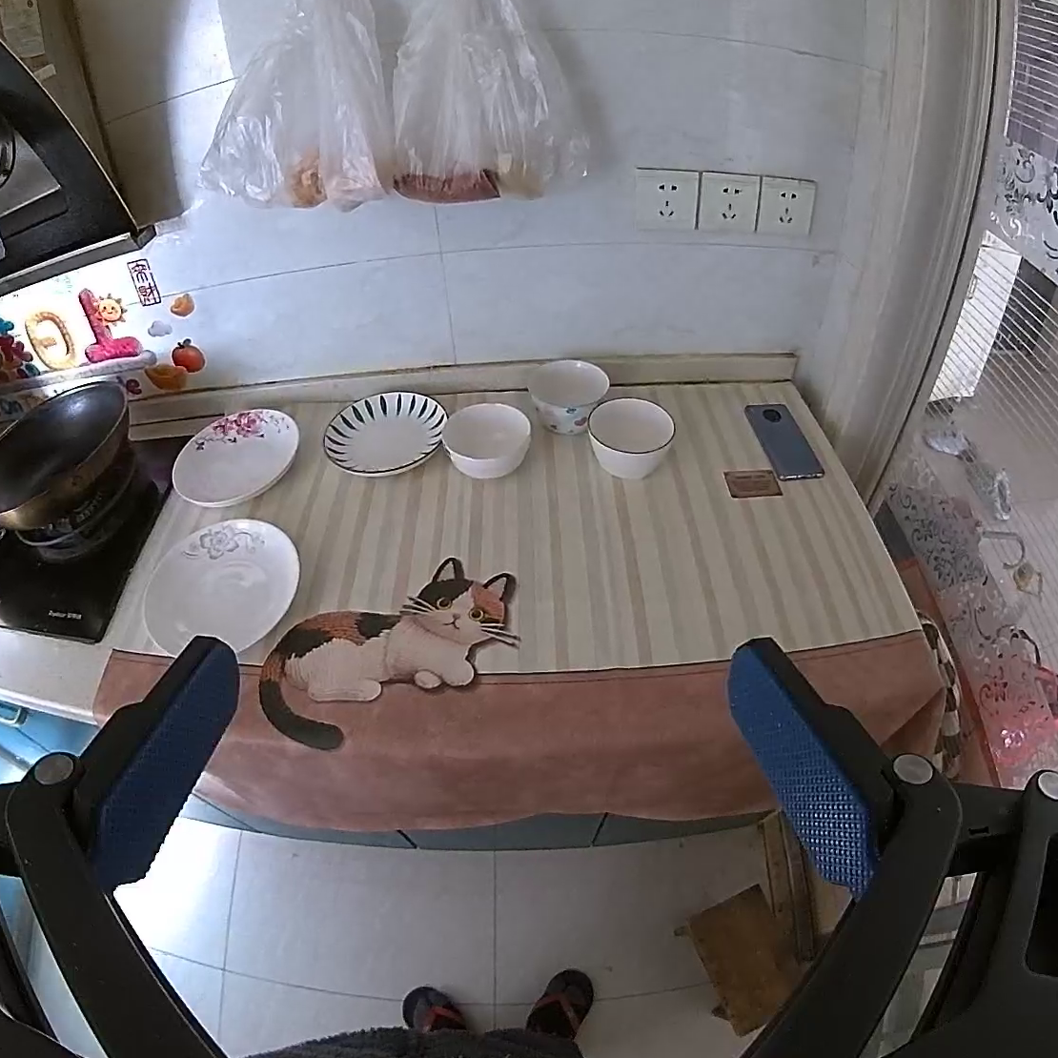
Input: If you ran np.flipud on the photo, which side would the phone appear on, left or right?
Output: right
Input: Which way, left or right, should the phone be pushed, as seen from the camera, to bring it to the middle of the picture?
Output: left
